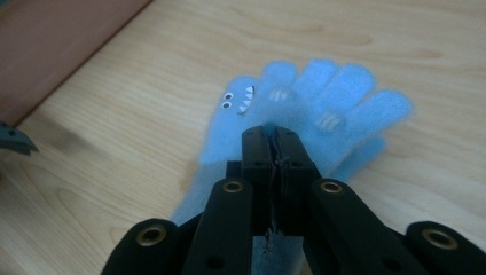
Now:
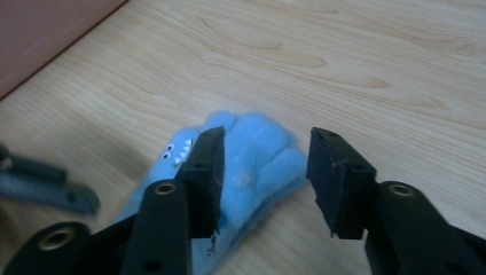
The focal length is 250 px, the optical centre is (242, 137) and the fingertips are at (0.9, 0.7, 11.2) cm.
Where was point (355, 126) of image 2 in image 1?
[416, 95]
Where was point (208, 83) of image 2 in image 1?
[255, 67]
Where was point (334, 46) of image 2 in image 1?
[377, 23]
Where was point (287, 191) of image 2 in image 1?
[367, 157]
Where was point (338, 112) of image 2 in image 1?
[396, 84]
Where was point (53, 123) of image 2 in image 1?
[100, 119]
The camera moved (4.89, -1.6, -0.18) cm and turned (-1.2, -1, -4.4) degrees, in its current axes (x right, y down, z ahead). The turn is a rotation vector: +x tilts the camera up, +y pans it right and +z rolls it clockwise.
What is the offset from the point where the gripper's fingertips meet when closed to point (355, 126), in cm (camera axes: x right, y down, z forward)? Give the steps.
In image 1: (416, 95)
Lens distortion: small
Without the rotation = (416, 95) rotated by (1.2, 1, 4.4) degrees = (426, 103)
Parallax in x = 426 - 355 = 71 px
Pixels from centre = 426 - 242 = 184 px
Depth = (focal length * move right - pixels from centre * move ahead) / parallax = (250 * 4.89 - 184 * (-0.18)) / 71 = (1222.5 - (-33.12)) / 71 = 1255.62 / 71 = 17.7 cm
Right of the camera = (x - centre x) * depth / focal length = (355 - 242) * 17.7 / 250 = 8.0 cm
Down from the camera = (y - centre y) * depth / focal length = (126 - 137) * 17.7 / 250 = -0.8 cm
From the fingertips = (right, down, depth) - fingertips = (8.0, -0.8, 17.7) - (0.9, 0.7, 11.2) = (7.1, -1.5, 6.5) cm
Between the fingers? no
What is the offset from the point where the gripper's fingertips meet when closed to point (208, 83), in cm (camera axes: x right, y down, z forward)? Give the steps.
In image 1: (255, 67)
Lens distortion: small
Without the rotation = (255, 67) rotated by (1.2, 1, 4.4) degrees = (265, 63)
Parallax in x = 265 - 208 = 57 px
Pixels from centre = 265 - 242 = 23 px
Depth = (focal length * move right - pixels from centre * move ahead) / parallax = (250 * 4.89 - 23 * (-0.18)) / 57 = (1222.5 - (-4.14)) / 57 = 1226.64 / 57 = 21.5 cm
Right of the camera = (x - centre x) * depth / focal length = (208 - 242) * 21.5 / 250 = -2.9 cm
Down from the camera = (y - centre y) * depth / focal length = (83 - 137) * 21.5 / 250 = -4.6 cm
From the fingertips = (right, down, depth) - fingertips = (-2.9, -4.6, 21.5) - (0.9, 0.7, 11.2) = (-3.8, -5.3, 10.3) cm
Between the fingers? no
